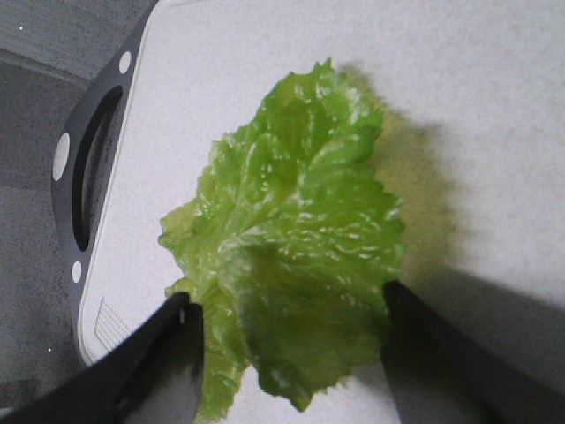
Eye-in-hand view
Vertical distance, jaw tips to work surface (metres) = 0.030
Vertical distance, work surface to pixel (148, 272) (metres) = 0.000
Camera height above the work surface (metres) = 0.117
